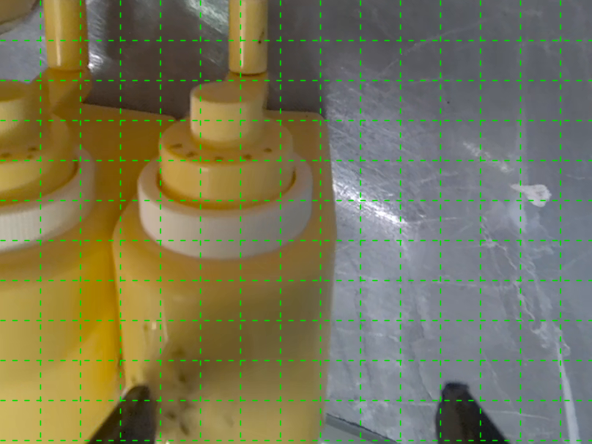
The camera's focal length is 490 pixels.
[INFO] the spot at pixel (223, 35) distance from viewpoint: 14.8 centimetres.
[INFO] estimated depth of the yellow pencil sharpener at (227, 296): 8.9 centimetres.
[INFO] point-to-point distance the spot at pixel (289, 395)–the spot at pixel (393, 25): 10.1 centimetres.
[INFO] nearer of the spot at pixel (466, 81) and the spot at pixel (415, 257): The spot at pixel (466, 81).
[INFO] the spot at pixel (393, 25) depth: 14.5 centimetres.
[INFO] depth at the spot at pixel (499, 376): 21.4 centimetres.
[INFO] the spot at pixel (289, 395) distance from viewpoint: 10.4 centimetres.
